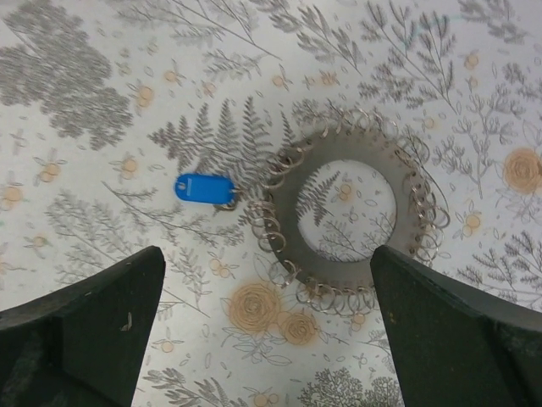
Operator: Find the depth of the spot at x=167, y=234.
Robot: about 29.6 cm
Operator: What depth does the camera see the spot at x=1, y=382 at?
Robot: about 6.0 cm
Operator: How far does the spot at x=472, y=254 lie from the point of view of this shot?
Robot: about 31.8 cm
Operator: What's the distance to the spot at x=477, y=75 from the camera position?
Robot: about 32.1 cm
